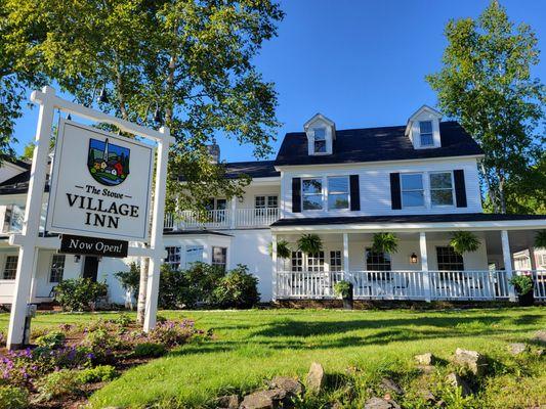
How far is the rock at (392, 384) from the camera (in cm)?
468.4
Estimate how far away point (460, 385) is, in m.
4.809
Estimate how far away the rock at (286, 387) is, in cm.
432.0
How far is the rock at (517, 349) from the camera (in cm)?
572.7
